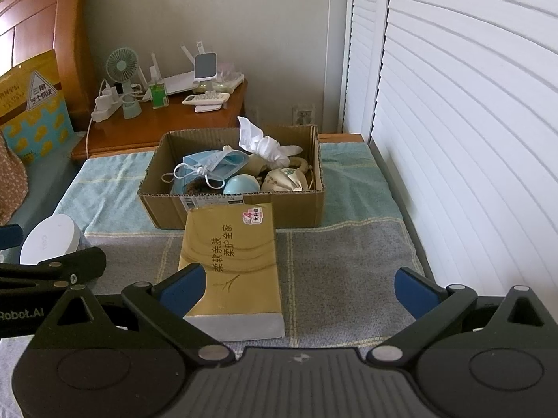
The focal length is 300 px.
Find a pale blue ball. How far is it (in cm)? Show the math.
Position in the image: (240, 184)
Edge pixels: (225, 185), (257, 182)
Apparent size = √((257 - 225)² + (185 - 182)²) = 32 px
True size ≈ 4.0 cm
Depth = focal length × true size / apparent size = 300 × 4.0 / 32 = 37.5 cm
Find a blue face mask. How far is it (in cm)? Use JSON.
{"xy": [213, 165], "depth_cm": 34.5}
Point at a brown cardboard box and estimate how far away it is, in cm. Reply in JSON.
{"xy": [301, 208], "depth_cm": 33.9}
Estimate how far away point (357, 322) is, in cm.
27.0
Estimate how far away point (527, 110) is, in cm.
15.9
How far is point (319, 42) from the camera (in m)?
0.881
